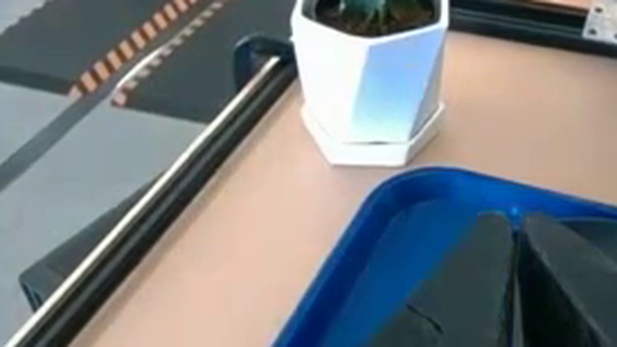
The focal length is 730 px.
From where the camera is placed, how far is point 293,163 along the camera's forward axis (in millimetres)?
699

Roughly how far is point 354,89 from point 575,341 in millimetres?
563

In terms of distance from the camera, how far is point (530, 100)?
2.552 feet

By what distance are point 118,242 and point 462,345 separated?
58.8 centimetres

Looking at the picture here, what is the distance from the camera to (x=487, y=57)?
2.777 feet

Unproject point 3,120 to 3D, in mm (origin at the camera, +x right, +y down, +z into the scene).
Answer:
(-878, -163, 2333)

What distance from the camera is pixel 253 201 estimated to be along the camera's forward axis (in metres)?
0.665

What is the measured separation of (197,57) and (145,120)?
33.8 centimetres

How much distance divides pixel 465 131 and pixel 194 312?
13.10 inches

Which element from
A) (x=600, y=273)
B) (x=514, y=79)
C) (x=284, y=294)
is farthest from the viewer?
(x=514, y=79)

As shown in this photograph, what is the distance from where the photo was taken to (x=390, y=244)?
61.7 cm

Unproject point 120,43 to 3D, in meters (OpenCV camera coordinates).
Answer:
(-0.619, -0.442, 2.590)

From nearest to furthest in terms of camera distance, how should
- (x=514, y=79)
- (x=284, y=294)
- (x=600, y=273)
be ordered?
(x=600, y=273) < (x=284, y=294) < (x=514, y=79)

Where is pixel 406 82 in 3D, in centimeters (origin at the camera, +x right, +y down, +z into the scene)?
(8.6, -7.9, 62.7)

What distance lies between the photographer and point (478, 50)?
85.6 centimetres

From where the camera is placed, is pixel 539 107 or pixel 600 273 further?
pixel 539 107

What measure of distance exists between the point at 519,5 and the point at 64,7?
226.6 cm

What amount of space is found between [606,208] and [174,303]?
354mm

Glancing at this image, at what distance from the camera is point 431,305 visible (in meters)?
0.073

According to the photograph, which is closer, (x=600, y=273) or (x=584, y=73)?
(x=600, y=273)

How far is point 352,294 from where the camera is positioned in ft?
1.909

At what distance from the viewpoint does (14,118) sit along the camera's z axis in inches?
91.62

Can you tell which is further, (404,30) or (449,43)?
(449,43)
